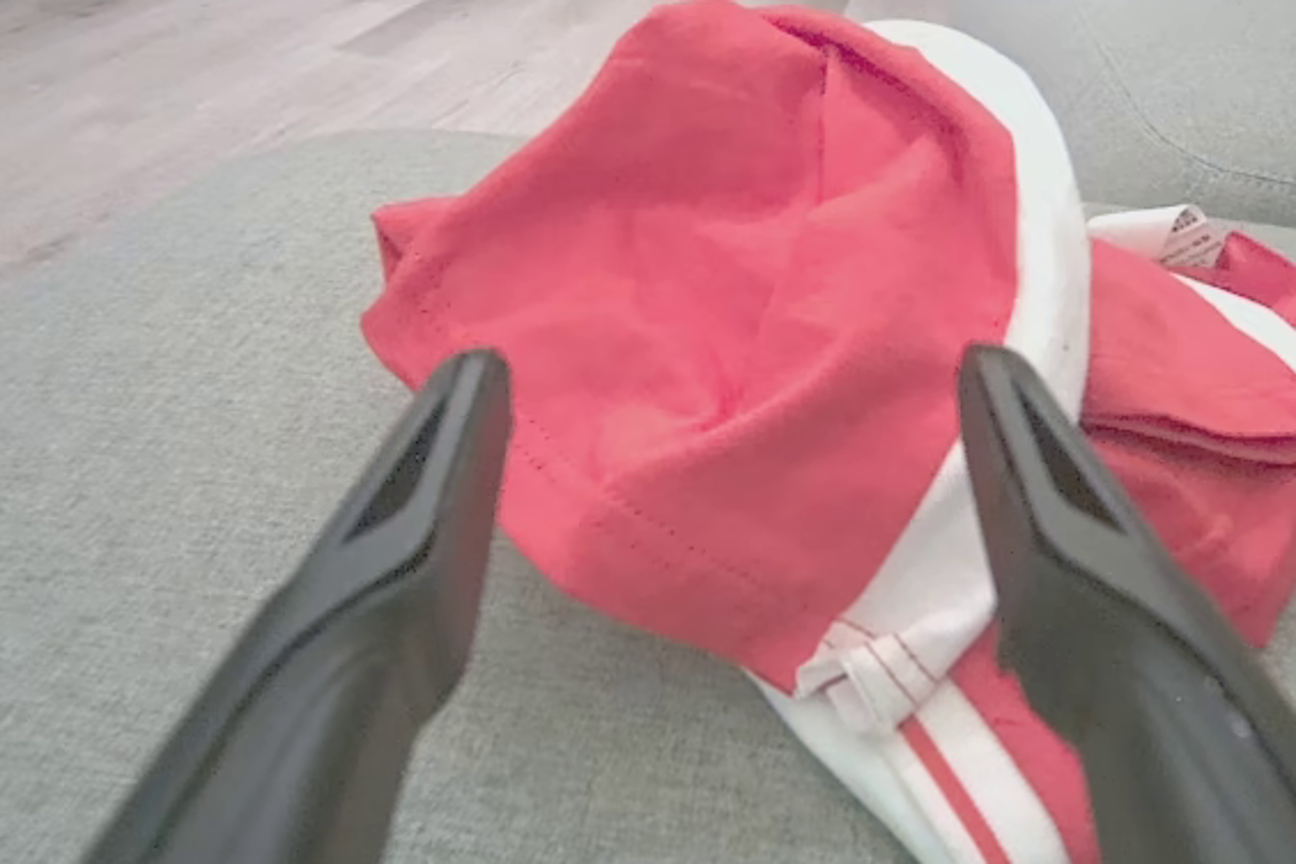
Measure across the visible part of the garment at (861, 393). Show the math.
Real span ≈ 12.5 cm
Edge pixels: (664, 635), (1062, 147)
Apparent span = √((1062 − 664)² + (635 − 147)²) = 630 px
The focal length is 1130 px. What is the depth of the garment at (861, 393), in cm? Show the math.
Depth = focal length × real span / apparent span = 1130 × 12.5 / 630 = 22.4 cm
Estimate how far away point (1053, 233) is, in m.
0.217
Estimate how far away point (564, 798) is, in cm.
19.2
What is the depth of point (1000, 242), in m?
0.219
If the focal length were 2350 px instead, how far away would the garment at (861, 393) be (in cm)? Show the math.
Depth = focal length × real span / apparent span = 2350 × 12.5 / 630 = 46.6 cm
